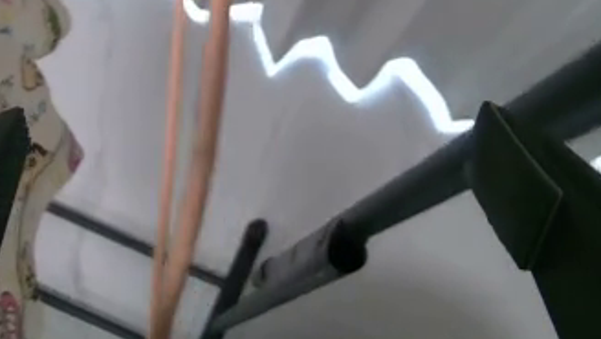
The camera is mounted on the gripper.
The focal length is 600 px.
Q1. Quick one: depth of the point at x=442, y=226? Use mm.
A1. about 1185 millimeters

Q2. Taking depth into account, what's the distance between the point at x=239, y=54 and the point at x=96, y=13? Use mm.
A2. about 294 millimeters

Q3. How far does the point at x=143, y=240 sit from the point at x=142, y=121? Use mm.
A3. about 225 millimeters

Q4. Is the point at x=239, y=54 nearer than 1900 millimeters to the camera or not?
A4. yes

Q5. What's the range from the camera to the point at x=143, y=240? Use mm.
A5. about 1036 millimeters

